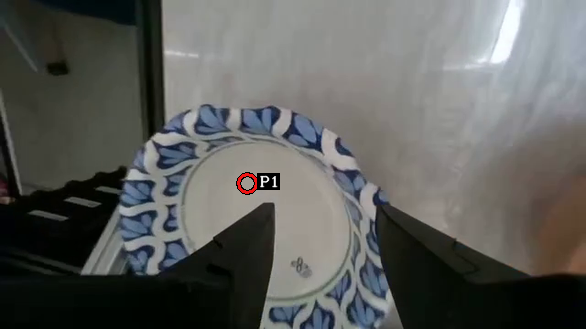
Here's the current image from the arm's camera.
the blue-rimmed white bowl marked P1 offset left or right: Left 4.2 cm.
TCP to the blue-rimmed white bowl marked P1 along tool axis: 7.8 cm.
